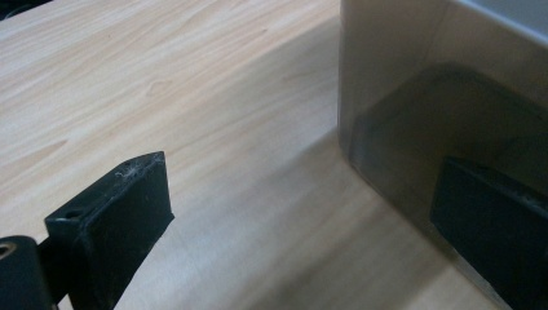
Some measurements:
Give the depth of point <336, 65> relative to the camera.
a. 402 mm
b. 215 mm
b
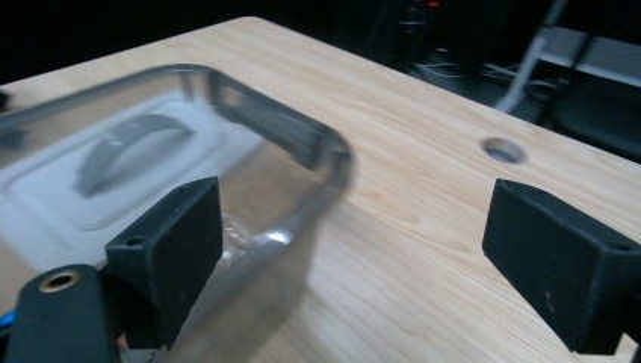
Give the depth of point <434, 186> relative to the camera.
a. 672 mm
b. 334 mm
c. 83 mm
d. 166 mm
b
